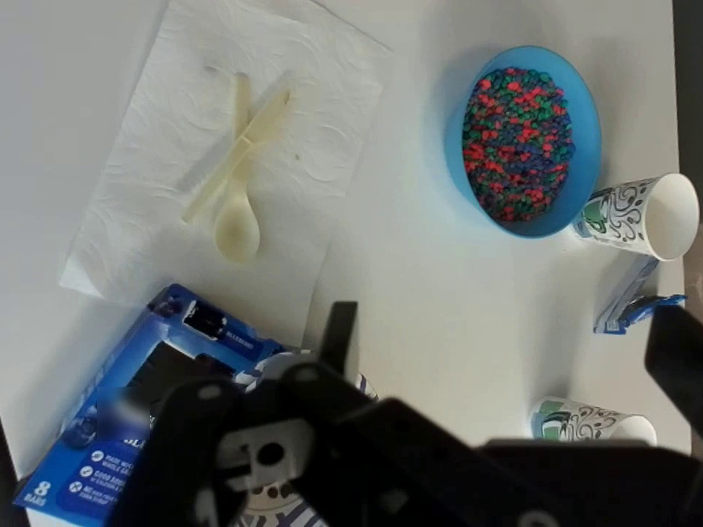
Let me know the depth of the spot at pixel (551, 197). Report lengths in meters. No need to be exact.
0.53 meters
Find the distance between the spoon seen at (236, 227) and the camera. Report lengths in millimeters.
437 millimeters
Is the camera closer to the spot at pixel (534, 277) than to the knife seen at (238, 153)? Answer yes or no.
no
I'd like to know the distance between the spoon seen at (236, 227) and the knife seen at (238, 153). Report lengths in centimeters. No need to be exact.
6 centimeters
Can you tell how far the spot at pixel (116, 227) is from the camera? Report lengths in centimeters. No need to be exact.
41 centimeters
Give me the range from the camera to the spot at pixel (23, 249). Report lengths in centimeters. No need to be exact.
39 centimeters
